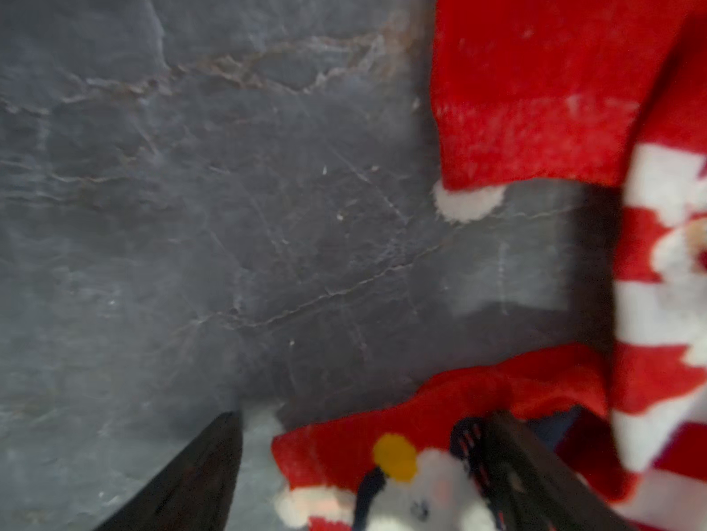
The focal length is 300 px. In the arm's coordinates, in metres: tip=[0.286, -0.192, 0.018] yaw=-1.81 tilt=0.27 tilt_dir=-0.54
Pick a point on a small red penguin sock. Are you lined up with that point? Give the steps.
Small red penguin sock: at (392, 459)
Going straight down, the gripper lands at: (356, 429)
Gap right in the image: about 0.009 m
Gap up in the image: about 0.000 m
Image right, in the arm's axes = (cos(yaw), sin(yaw)) = (cos(-1.81), sin(-1.81)) = (-0.237, -0.972)
Image up, in the arm's axes = (-sin(yaw), cos(yaw)) = (0.972, -0.237)
Move = gap right * image right + gap up * image up = 0.009 * (-0.237, -0.972) + 0.000 * (0.972, -0.237) = (-0.002, -0.009) m
New position = tip + move = (0.286, -0.192) + (-0.002, -0.009) = (0.284, -0.201) m
Distance to move = sqrt((-0.002)^2 + (-0.009)^2) = 0.009 m
Lined up (within 0.02 m)? 0.009 < 0.02, so yes
